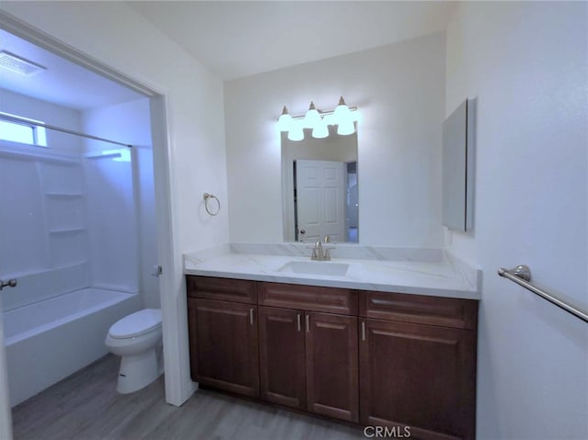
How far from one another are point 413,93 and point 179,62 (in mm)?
1613

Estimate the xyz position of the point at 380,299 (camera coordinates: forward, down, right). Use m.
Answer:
(1.33, 0.43, 0.46)

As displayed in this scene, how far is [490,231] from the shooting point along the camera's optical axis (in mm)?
1062

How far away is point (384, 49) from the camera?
176cm

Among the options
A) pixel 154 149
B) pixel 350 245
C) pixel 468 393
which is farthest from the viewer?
pixel 350 245

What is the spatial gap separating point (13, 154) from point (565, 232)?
3.72 m

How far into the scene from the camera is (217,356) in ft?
5.58

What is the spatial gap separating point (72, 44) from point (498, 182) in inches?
75.6

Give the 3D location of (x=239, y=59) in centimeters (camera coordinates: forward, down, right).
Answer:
(186, -120, -40)

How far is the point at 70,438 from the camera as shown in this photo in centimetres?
143

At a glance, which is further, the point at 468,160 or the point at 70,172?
the point at 70,172

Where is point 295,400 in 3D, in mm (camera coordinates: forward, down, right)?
(1519, 1101, 11)

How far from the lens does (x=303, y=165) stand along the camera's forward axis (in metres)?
2.05

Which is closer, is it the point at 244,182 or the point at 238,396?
the point at 238,396

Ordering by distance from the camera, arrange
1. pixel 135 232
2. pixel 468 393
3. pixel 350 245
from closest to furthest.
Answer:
pixel 468 393
pixel 350 245
pixel 135 232

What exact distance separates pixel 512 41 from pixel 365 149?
1.01m

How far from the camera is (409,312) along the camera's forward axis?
1.29 meters

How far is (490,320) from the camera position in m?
1.07

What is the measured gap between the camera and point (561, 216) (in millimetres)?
668

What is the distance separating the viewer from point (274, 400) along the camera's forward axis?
157 cm

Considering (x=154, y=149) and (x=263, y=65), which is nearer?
(x=154, y=149)

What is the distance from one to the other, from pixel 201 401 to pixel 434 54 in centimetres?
281

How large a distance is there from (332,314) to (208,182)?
1.35 metres
